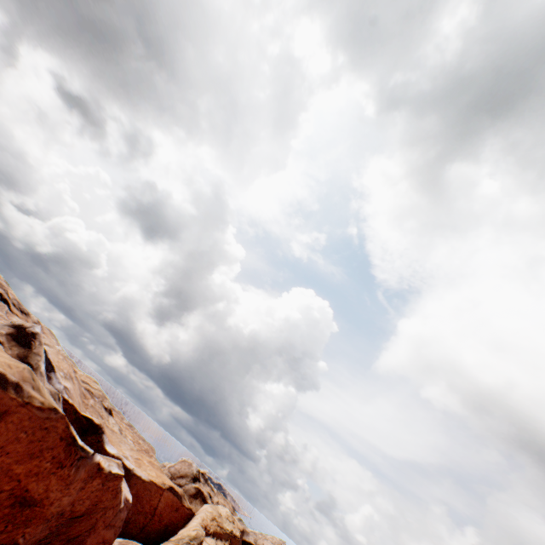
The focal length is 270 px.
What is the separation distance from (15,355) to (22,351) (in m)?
0.64

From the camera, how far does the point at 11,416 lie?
8766 mm

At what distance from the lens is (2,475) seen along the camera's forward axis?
30.2 feet

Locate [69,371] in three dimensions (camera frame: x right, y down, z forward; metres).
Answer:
(-24.57, 12.00, 32.97)

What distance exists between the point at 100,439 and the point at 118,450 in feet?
13.6

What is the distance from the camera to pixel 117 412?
61094 mm

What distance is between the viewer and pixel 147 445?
2356 inches

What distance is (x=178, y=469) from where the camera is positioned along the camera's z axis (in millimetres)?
48000

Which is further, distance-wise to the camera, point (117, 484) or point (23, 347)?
point (23, 347)

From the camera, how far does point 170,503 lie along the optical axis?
30.2 metres

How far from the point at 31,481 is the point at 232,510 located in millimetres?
65267

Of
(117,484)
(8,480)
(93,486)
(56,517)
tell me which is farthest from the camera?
(117,484)

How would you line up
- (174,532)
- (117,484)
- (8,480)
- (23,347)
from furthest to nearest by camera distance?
(174,532), (23,347), (117,484), (8,480)

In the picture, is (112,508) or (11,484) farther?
(112,508)

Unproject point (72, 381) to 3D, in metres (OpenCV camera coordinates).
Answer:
(-23.75, 13.01, 32.41)

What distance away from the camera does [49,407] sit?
32.9ft

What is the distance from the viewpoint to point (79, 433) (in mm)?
27781

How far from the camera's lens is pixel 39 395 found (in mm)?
9797

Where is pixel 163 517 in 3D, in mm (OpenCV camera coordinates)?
(-11741, 26476, 29469)

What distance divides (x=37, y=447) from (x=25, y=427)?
1300 mm

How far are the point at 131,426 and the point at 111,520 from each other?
52.6 metres

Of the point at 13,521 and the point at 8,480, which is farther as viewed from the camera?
the point at 13,521

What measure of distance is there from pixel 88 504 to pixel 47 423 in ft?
28.1
